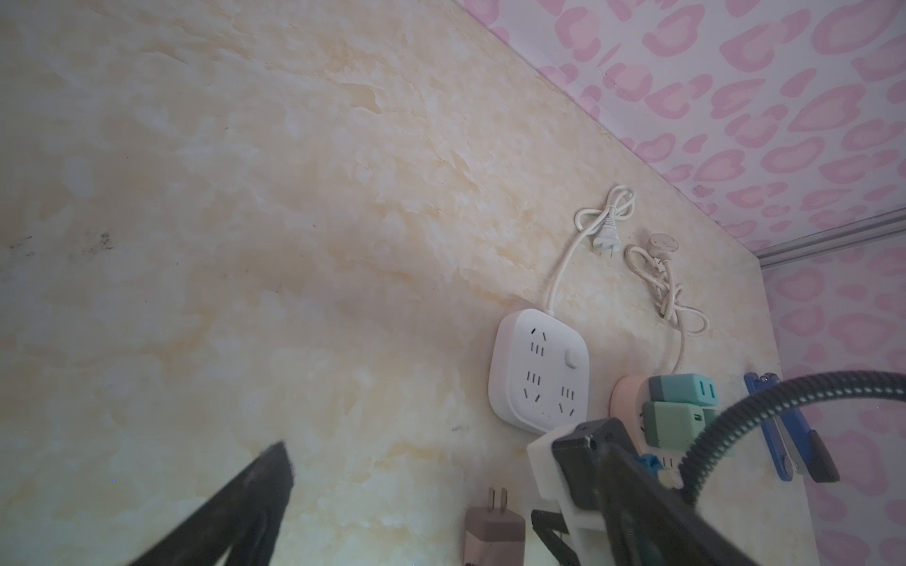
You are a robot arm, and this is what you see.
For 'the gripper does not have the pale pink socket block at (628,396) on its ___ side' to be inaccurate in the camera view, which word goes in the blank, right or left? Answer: right
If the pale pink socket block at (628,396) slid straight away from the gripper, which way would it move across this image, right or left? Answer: right
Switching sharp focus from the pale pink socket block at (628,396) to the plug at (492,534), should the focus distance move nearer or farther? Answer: nearer
